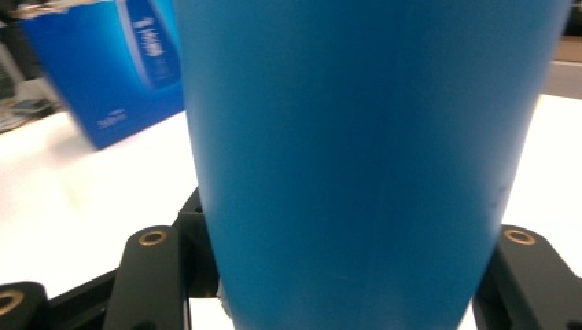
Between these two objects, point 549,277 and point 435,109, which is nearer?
point 435,109

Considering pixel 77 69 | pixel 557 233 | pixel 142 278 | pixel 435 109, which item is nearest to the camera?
pixel 435 109

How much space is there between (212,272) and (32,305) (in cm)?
3.6

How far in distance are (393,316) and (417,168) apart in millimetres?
33

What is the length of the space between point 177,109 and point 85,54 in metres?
0.128

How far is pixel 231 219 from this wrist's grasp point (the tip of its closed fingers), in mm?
59

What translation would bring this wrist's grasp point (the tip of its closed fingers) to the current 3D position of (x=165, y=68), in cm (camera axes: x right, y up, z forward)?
(-18.0, 13.8, 29.5)

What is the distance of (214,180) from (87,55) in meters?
0.391

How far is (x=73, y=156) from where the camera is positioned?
15.35 inches

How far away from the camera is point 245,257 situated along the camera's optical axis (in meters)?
0.059

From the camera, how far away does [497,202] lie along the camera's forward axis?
52mm

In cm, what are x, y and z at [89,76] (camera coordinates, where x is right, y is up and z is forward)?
(-24.2, 10.6, 35.7)

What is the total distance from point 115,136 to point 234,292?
401 millimetres

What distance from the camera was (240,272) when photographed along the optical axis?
6.2cm

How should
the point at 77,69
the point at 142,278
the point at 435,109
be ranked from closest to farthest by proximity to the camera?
the point at 435,109, the point at 142,278, the point at 77,69

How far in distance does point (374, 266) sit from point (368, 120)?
26 millimetres

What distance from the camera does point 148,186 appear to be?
31.0cm

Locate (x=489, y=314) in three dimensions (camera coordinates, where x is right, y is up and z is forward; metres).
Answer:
(0.045, -0.034, 0.068)

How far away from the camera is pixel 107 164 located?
359 millimetres

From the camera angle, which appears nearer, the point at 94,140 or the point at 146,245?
the point at 146,245

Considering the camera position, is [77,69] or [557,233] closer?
[557,233]

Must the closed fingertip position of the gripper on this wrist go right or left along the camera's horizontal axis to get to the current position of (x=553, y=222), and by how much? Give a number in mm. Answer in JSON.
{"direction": "right", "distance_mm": 187}

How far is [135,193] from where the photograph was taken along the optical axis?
0.995 ft

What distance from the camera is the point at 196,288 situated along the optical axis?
0.079 meters

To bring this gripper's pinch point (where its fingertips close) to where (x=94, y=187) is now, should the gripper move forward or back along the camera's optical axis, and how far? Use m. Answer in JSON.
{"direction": "forward", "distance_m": 0.210}

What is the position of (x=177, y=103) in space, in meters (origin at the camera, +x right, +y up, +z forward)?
(-0.165, 0.089, 0.437)

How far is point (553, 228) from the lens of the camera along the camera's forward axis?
0.708ft
